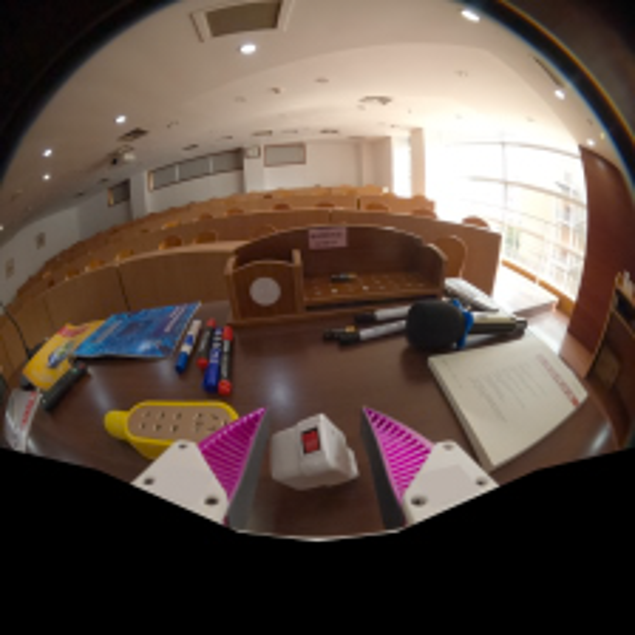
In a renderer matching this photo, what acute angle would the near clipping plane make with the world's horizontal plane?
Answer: 61 deg
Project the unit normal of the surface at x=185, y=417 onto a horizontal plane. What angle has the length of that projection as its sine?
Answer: 3 deg
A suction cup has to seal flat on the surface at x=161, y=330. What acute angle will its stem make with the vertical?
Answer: 2 deg
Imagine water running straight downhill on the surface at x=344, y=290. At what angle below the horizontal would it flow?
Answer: 6 deg
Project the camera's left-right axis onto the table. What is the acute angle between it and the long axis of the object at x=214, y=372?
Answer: 76 deg
